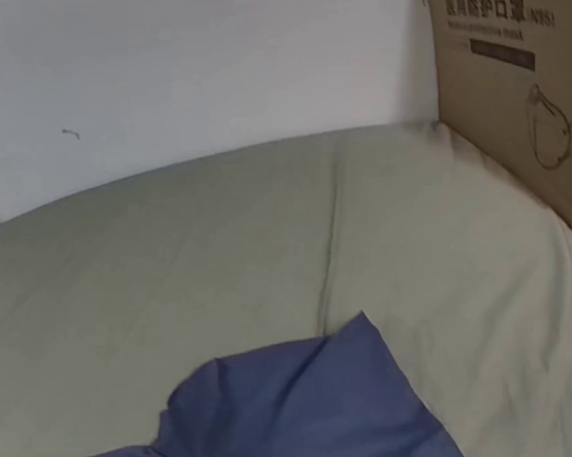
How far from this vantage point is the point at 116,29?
783mm

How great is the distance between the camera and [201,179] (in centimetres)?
78.6

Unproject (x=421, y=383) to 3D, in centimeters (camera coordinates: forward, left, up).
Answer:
(29.3, -11.8, -12.3)

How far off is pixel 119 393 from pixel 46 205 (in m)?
0.819

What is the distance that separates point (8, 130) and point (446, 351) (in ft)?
3.610

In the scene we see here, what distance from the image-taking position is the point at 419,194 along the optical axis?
58.8 centimetres

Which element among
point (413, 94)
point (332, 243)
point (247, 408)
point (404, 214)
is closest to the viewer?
point (247, 408)

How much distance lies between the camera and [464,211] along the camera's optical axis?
1.734 feet

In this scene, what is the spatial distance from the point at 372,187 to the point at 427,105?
0.471 meters

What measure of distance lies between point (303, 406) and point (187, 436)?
9.9 cm

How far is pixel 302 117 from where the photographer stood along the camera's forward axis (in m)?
0.940

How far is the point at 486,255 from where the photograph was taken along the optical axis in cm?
43.4

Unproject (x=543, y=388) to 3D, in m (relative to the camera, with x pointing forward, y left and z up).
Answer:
(0.268, -0.231, -0.119)

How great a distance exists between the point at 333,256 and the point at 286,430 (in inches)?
9.49

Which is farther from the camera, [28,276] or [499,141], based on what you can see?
[499,141]

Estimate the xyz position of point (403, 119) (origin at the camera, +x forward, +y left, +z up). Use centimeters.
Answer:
(96.3, -30.7, 29.0)

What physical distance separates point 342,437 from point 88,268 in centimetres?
47.4

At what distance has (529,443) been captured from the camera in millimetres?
228

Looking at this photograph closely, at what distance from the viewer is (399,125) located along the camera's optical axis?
93.3 cm

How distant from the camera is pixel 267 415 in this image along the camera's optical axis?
279 millimetres

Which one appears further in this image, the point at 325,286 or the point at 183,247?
the point at 183,247

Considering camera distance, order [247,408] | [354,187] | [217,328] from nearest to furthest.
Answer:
[247,408] → [217,328] → [354,187]

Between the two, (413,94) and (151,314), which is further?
(413,94)
